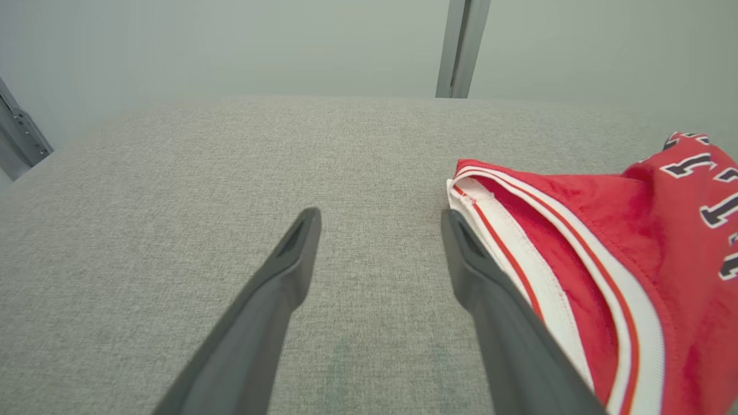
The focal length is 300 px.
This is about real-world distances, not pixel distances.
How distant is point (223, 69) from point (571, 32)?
2.435 ft

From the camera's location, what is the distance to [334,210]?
21.8cm

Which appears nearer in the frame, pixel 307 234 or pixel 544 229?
pixel 307 234

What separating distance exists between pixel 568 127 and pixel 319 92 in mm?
513

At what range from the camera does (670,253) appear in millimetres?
144

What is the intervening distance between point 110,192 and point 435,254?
0.846 feet

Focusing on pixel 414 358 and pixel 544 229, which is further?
pixel 544 229

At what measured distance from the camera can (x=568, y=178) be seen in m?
0.187

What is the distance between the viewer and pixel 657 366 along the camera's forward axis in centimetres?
11.9

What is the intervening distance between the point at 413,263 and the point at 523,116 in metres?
0.255

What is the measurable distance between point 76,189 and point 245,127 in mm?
150

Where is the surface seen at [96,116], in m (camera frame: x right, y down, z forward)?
(-0.646, -0.215, 0.687)

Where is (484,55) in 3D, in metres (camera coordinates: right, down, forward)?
(0.251, -0.329, 0.631)

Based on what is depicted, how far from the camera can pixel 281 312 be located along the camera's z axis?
0.075 metres

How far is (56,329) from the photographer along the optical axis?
156 mm

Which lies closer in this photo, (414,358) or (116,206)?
(414,358)

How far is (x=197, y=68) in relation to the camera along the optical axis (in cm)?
63.0

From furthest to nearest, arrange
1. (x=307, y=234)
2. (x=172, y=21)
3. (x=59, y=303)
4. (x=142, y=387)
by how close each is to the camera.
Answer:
(x=172, y=21)
(x=59, y=303)
(x=142, y=387)
(x=307, y=234)

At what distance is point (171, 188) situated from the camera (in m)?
0.237

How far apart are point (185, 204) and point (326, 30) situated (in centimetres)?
51.4

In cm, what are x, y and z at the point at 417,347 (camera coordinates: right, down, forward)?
(2.5, 7.1, 15.3)

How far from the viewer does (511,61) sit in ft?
2.095

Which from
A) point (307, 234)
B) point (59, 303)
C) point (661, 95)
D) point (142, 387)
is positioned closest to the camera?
point (307, 234)
